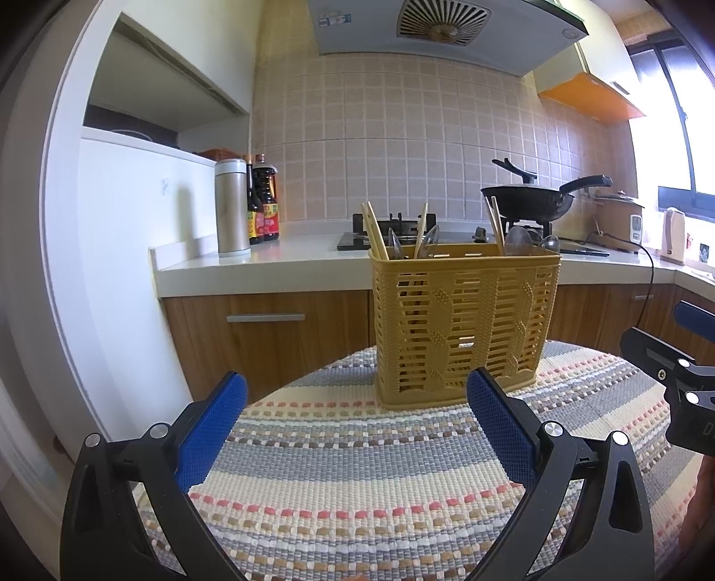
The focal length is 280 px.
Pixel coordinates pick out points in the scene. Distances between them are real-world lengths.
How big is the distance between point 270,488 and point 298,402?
0.109 meters

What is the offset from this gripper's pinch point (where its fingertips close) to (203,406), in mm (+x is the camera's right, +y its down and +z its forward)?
(-53, 3, -52)

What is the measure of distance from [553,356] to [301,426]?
1.064ft

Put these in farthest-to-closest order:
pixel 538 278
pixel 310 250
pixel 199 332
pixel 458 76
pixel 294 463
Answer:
pixel 458 76 > pixel 310 250 > pixel 199 332 > pixel 538 278 > pixel 294 463

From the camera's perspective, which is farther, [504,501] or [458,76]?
[458,76]

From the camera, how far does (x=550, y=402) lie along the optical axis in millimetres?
218

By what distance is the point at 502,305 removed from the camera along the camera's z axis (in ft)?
0.707

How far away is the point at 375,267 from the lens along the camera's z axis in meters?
0.216

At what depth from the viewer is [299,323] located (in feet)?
1.467

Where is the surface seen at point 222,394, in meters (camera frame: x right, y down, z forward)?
(-0.049, 0.036, 0.087)

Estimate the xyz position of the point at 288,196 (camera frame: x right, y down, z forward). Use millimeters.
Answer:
(-254, -364, 937)

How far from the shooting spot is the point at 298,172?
0.912 m

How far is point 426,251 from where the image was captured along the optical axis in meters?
0.261

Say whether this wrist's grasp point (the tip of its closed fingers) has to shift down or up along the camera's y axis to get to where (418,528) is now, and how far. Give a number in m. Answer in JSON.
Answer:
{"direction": "down", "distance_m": 0.117}

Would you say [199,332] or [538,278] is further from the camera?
[199,332]

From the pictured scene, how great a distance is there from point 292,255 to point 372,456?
35.6cm

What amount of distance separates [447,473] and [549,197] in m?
0.711

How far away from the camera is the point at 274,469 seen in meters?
0.182

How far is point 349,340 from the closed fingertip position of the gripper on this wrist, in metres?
0.329

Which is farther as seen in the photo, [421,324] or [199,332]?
[199,332]

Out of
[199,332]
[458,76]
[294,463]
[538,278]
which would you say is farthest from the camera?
[458,76]

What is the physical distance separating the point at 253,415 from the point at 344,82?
108.9 cm

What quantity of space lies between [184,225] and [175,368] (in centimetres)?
30.9

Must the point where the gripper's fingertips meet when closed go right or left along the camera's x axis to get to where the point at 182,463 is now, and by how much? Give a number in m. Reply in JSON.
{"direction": "left", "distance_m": 0.049}

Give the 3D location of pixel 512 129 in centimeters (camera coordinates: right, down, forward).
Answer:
(64.5, -69.3, 85.4)

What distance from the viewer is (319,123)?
85.9 centimetres

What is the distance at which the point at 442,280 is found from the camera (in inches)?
8.10
